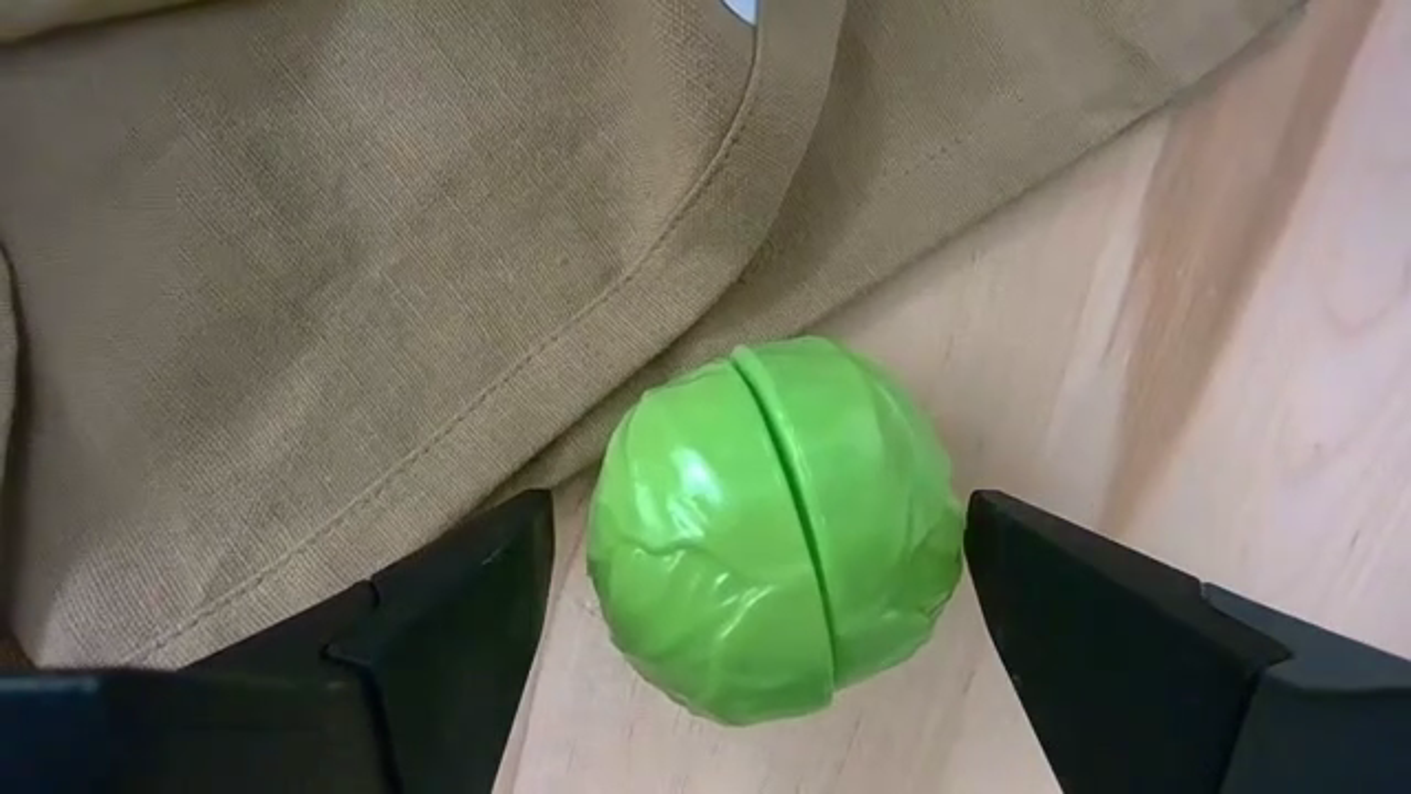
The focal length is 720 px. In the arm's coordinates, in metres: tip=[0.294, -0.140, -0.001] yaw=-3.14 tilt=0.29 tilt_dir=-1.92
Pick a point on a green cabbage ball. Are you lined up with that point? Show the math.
Green cabbage ball: pixel (777, 530)
Spot straight below the gripper: (776, 527)
Gap right in the image: about -0.004 m
Gap up in the image: about 0.005 m
Image right, in the arm's axes = (cos(yaw), sin(yaw)) = (cos(-3.14), sin(-3.14)) = (-1.000, -0.002)
Image up, in the arm's axes = (-sin(yaw), cos(yaw)) = (0.002, -1.000)
Move = gap right * image right + gap up * image up = -0.004 * (-1.000, -0.002) + 0.005 * (0.002, -1.000) = (0.004, -0.005) m
New position = tip + move = (0.294, -0.140) + (0.004, -0.005) = (0.298, -0.145) m
Length of the move = sqrt(0.004^2 + (-0.005)^2) = 0.006 m
Lined up (within 0.02 m)? 0.006 < 0.02, so yes
